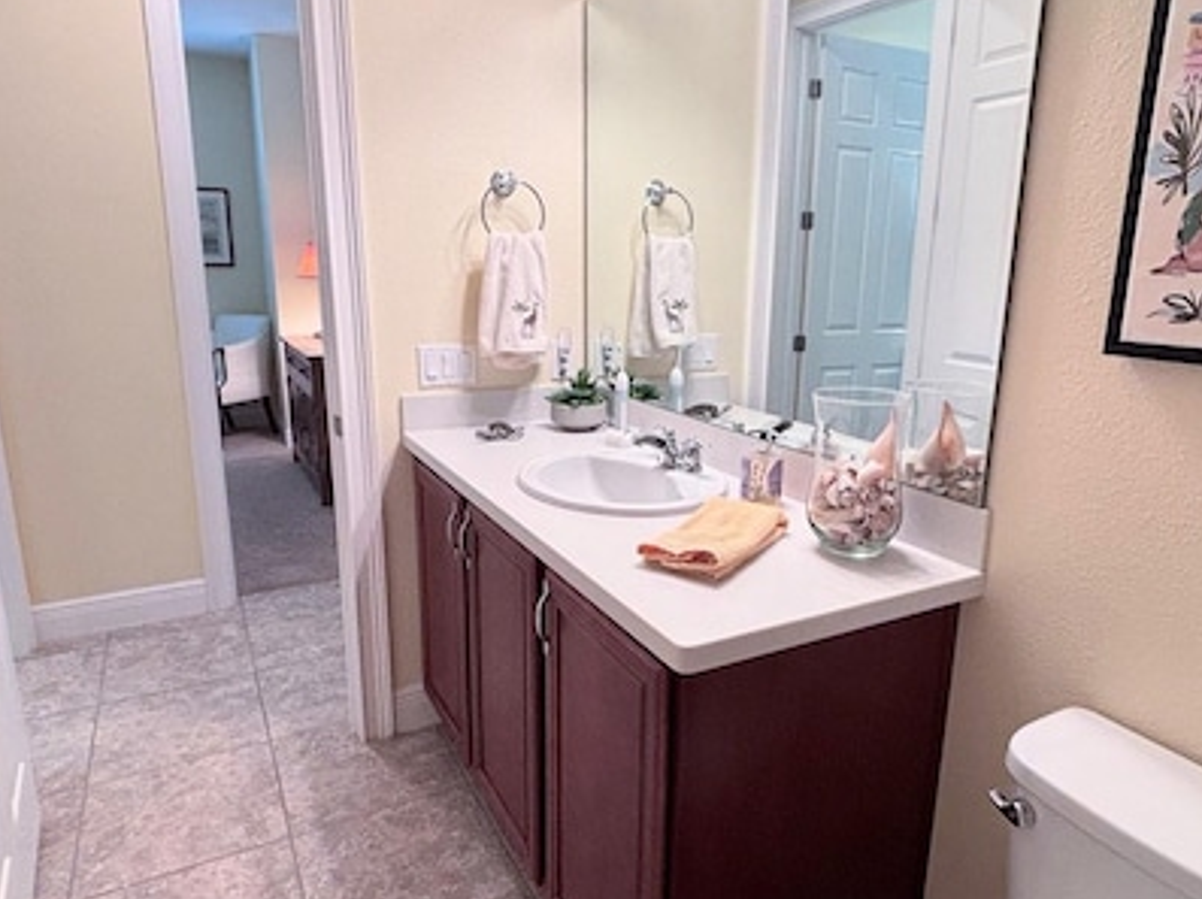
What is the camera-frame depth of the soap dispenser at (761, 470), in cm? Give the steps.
Opposite edges: (766, 435), (763, 503)
Actual size across the line of sight ≈ 12.9 cm
Size in the image = √((766 - 763)² + (503 - 435)²) = 68 px
Focal length ≈ 810 px
Distance from the camera = focal length · actual size / size in the image = 810 · 12.9 / 68 = 153.7 cm
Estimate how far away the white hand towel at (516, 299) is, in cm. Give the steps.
Opposite edges: (512, 230), (512, 368)
Actual size across the line of sight ≈ 34.0 cm
Size in the image = 368 - 230 = 138 px
Distance from the camera = focal length · actual size / size in the image = 810 · 34.0 / 138 = 199.6 cm
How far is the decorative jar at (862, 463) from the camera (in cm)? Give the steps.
Opposite edges: (862, 387), (851, 559)
Actual size across the line of sight ≈ 26.2 cm
Size in the image = √((862 - 851)² + (559 - 387)²) = 172 px
Distance from the camera = focal length · actual size / size in the image = 810 · 26.2 / 172 = 123.4 cm
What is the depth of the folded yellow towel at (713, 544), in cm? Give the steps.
Opposite edges: (666, 572), (773, 503)
Actual size across the line of sight ≈ 19.6 cm
Size in the image = √((773 - 666)² + (572 - 503)²) = 127 px
Distance from the camera = focal length · actual size / size in the image = 810 · 19.6 / 127 = 125.0 cm
